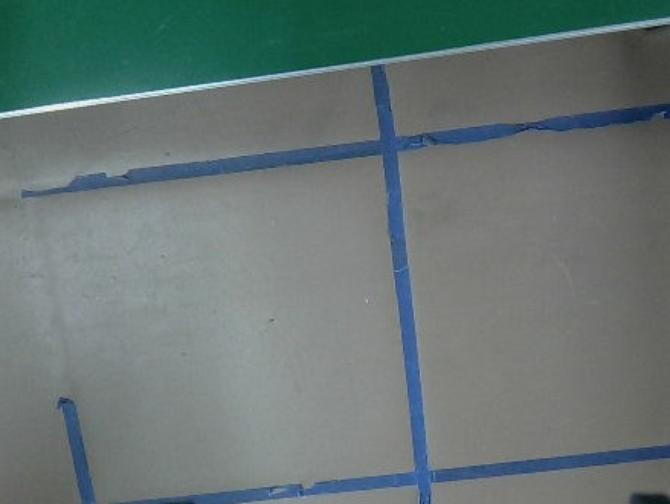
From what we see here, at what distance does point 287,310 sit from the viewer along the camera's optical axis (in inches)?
19.39

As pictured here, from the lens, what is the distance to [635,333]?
1.595ft

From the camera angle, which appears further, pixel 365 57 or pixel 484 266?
pixel 484 266

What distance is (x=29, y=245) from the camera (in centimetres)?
49.0

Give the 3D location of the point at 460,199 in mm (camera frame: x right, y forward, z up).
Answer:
(84, 474, 35)

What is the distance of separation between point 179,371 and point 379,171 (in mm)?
198

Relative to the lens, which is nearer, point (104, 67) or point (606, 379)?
point (104, 67)

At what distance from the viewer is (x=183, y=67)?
394 millimetres

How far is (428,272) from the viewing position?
484mm

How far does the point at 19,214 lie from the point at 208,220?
0.421 ft

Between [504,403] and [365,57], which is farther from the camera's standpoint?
[504,403]

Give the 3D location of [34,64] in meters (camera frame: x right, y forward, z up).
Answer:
(-0.166, 0.397, 0.103)

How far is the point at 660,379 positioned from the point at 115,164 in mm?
403

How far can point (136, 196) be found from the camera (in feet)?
1.579

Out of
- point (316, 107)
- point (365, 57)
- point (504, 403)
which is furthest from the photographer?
point (504, 403)

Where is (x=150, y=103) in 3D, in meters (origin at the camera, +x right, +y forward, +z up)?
(-0.121, 0.469, 0.097)

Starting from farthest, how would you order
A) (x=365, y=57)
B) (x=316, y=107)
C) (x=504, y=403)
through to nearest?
(x=504, y=403), (x=316, y=107), (x=365, y=57)

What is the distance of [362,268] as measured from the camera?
485 mm

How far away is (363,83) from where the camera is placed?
1.518 feet

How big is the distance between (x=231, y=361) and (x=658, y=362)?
29.9 centimetres

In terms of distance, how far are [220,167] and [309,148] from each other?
2.38 inches

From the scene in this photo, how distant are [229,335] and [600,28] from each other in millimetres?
305

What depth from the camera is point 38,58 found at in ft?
1.299
